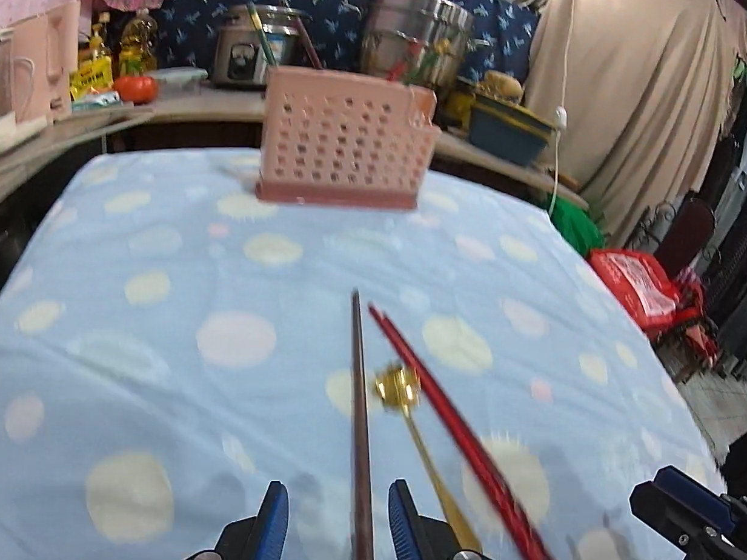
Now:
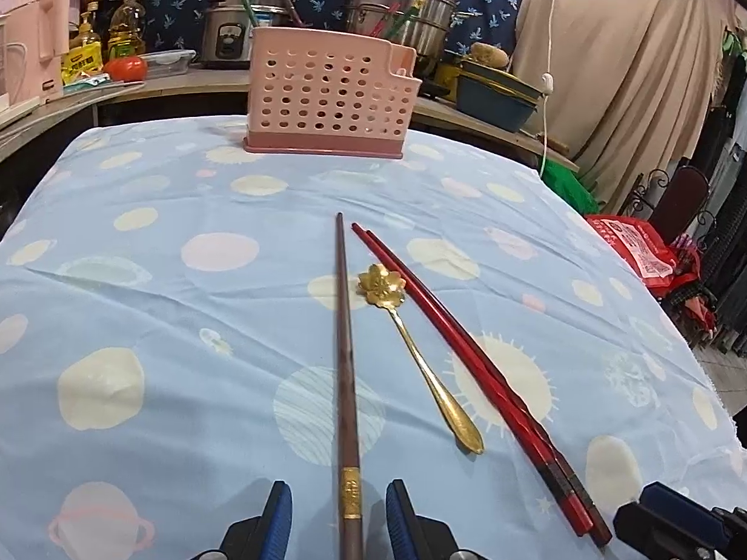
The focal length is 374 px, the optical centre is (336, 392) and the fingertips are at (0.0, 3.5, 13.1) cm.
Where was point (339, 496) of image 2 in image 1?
out of view
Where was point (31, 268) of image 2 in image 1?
[42, 339]
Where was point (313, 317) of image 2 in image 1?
[331, 426]
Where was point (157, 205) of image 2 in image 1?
[169, 270]
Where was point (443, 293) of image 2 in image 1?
[456, 390]
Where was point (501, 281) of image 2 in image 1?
[512, 369]
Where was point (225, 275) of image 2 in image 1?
[244, 373]
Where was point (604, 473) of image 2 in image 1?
out of view
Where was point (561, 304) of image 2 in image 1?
[568, 388]
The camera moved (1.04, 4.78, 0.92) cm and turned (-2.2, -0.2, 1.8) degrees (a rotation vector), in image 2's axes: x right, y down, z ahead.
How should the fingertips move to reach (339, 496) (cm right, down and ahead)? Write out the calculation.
Match in image 1: out of view, so can't triangulate
Depth by eye ≈ 13.3 cm
Right of the camera = (x - centre x) * depth / focal length = (339 - 336) * 13.3 / 374 = 0.1 cm
Down from the camera = (y - centre y) * depth / focal length = (496 - 392) * 13.3 / 374 = 3.7 cm
Offset = (right, down, depth) - fingertips = (0.1, 3.7, 13.3) - (0.0, 3.5, 13.1) = (0.1, 0.2, 0.2) cm
Would closing now pinch that exact spot? yes
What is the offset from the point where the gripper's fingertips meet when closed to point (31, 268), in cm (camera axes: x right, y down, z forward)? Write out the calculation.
Match in image 1: (42, 339)
Lens distortion: too large to triangulate
Depth by eye ≈ 18.2 cm
Right of the camera ≈ -21.0 cm
Down from the camera ≈ -8.6 cm
Offset = (right, down, depth) - fingertips = (-21.0, -8.6, 18.2) - (0.0, 3.5, 13.1) = (-21.0, -12.1, 5.1) cm
Would closing now pinch that exact spot? no
